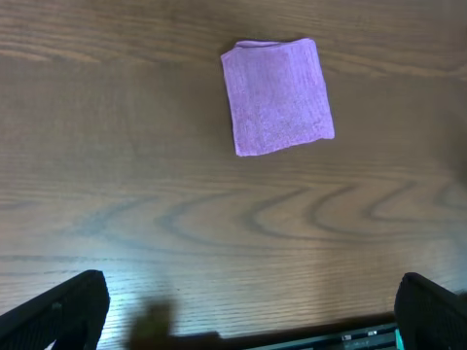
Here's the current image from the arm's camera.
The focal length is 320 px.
- the purple terry cloth at (281, 117) depth: 45.0 cm
- the purple terry cloth at (281, 117) left-right relation to gripper: right
